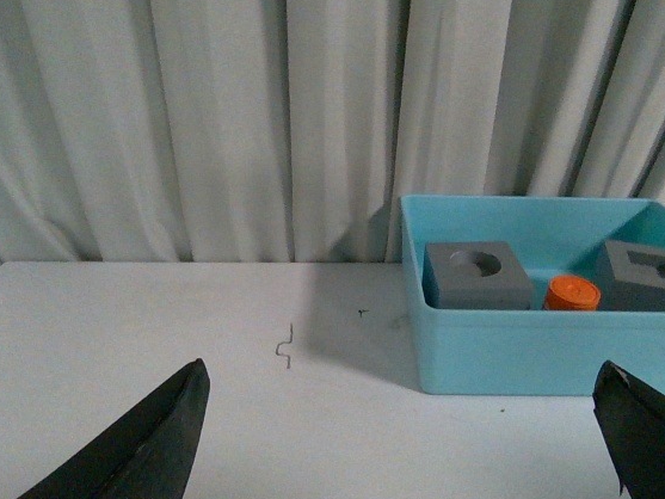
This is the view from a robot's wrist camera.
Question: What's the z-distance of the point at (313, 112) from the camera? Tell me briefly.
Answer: It's about 51.9cm away.

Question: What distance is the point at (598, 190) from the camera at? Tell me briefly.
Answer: 57.6cm.

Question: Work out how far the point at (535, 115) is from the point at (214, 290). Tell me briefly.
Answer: Approximately 43.4cm.

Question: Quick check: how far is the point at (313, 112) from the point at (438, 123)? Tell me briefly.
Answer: Close to 13.8cm.

